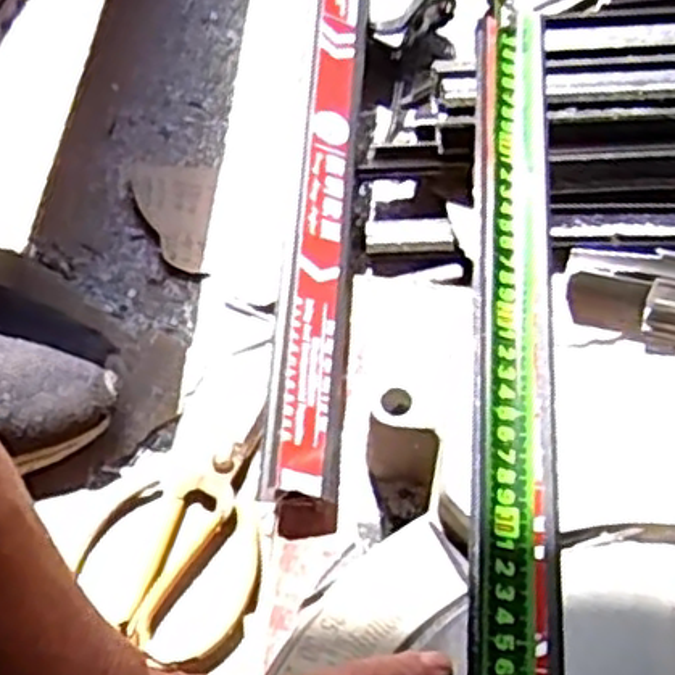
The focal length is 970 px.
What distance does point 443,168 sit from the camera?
60.6 centimetres

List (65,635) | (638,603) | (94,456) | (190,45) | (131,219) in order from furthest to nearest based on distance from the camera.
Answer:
(190,45), (131,219), (94,456), (638,603), (65,635)

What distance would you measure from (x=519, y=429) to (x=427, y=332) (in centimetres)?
15.1

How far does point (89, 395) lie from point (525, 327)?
239 mm

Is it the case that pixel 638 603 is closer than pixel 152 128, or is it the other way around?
pixel 638 603

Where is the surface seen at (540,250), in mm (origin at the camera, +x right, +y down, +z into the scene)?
(98, -41, 467)

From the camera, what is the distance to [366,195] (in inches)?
25.61

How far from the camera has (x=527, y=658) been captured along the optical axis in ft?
1.208

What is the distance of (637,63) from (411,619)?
0.391 m

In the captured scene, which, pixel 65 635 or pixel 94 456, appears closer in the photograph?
pixel 65 635

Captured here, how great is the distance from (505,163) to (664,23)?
0.725ft

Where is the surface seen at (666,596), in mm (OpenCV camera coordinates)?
(142, 112, 405)

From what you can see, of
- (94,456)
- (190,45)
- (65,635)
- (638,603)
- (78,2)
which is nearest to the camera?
(65,635)

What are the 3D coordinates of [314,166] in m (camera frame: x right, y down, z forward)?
(-0.013, -0.099, 0.581)

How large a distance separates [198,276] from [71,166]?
0.124 meters

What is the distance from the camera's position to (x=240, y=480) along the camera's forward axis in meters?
0.537

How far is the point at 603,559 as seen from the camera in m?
0.414

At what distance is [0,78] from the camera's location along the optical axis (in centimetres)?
88.6

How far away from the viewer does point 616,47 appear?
63.0 centimetres

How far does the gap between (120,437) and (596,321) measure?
0.924 feet

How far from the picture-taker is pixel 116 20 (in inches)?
28.38

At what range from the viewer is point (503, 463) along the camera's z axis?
0.408 m
